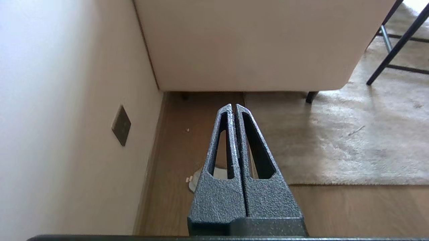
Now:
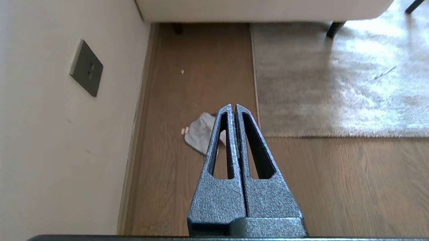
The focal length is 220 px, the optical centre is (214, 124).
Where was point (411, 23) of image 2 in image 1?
[372, 92]
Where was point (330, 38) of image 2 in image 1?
[309, 103]
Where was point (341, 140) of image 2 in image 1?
[325, 187]
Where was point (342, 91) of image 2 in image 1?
[322, 146]
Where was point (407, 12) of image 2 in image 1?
[368, 84]
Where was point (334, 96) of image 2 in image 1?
[316, 150]
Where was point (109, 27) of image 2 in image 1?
[137, 96]
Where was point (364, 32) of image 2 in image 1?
[336, 98]
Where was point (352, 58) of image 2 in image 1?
[328, 119]
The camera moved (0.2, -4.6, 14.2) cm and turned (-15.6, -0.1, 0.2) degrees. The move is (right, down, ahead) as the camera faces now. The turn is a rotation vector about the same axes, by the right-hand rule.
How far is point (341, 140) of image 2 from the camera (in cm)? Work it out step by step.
Match in image 1: (325, 187)
Lens distortion: small
Corrected for the turn = (325, 187) rotated by (15.6, 0.1, -0.2) degrees = (321, 125)
Shift in x = 321 - 341 = -20 px
Pixels from centre = 321 - 214 = 107 px
Depth = (focal length * move right - pixels from centre * move ahead) / shift = (220 * 0.2 - 107 * 14.2) / (-20) = (44 - 1519.4) / (-20) = -1475.4 / (-20) = 73.8 cm
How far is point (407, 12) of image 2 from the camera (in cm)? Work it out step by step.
Match in image 1: (368, 84)
Lens distortion: small
Corrected for the turn = (368, 84) rotated by (15.6, 0.1, -0.2) degrees = (383, 16)
Shift in x = 383 - 407 = -24 px
Pixels from centre = 383 - 214 = 169 px
Depth = (focal length * move right - pixels from centre * move ahead) / shift = (220 * 0.2 - 169 * 14.2) / (-24) = (44 - 2399.8) / (-24) = -2355.8 / (-24) = 98.2 cm
